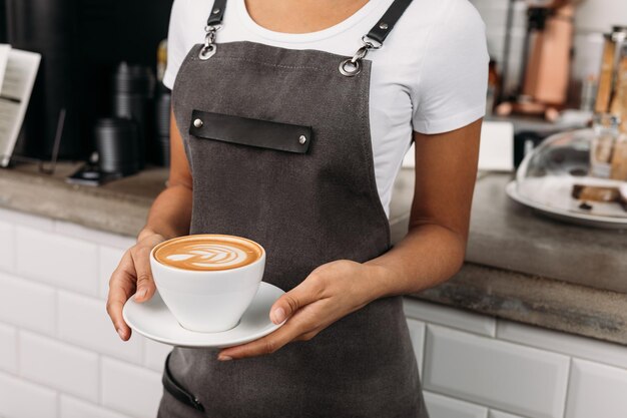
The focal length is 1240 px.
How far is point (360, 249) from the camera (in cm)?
137.1
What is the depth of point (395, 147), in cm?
135.6
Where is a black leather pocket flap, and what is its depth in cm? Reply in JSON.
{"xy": [250, 131], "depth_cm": 135.4}
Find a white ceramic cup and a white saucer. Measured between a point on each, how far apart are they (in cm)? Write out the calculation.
White ceramic cup: pixel (207, 291), depth ≈ 118.1 cm
White saucer: pixel (180, 336), depth ≈ 118.2 cm
Offset in the image plane ≈ 5.0 cm
Depth offset = 118.2 − 118.1 = 0.1 cm
Total distance = √(offset in the image plane² + depth offset²) = √(5.0² + 0.1²) = 5.0 cm
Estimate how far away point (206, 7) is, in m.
1.45
